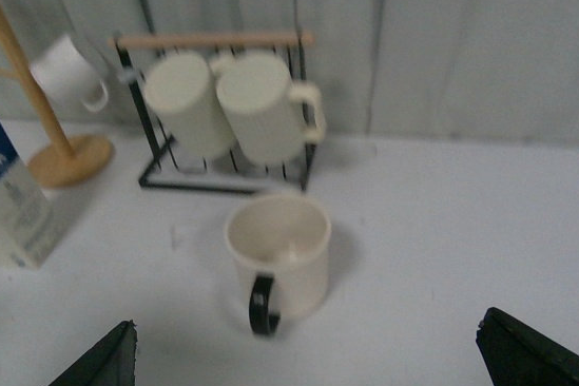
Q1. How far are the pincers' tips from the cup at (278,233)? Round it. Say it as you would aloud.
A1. Thirty-five centimetres

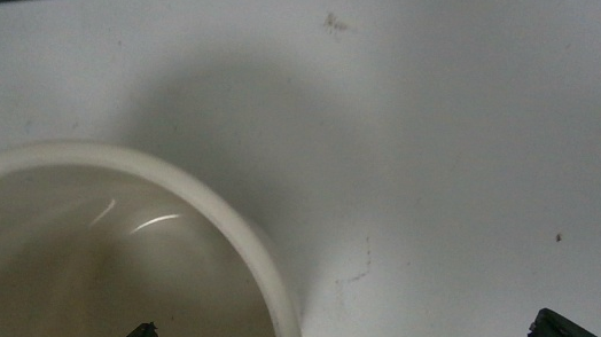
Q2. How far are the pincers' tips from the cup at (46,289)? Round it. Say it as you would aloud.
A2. Ten centimetres

